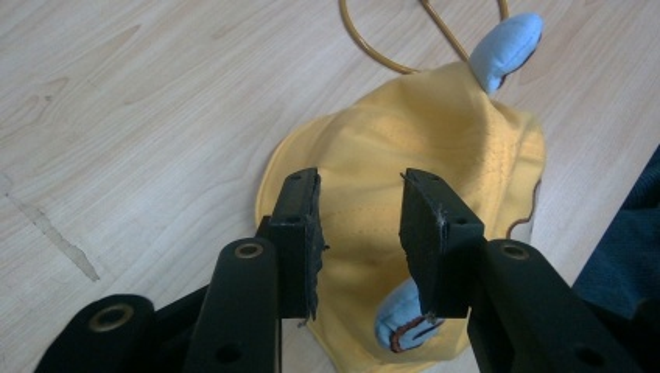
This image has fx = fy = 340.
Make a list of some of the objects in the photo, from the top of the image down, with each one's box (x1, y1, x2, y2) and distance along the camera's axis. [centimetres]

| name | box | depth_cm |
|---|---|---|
| tan cable | [339, 0, 509, 75] | 29.9 |
| yellow fabric hat | [255, 62, 545, 371] | 17.0 |

